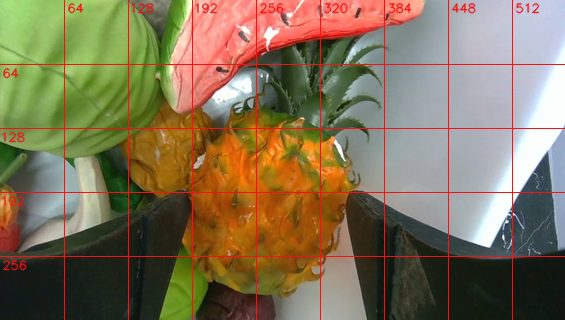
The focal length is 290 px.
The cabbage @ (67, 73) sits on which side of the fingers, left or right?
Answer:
left
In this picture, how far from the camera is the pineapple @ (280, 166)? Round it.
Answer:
0.13 m
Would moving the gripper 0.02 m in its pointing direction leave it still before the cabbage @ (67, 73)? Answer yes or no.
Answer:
no
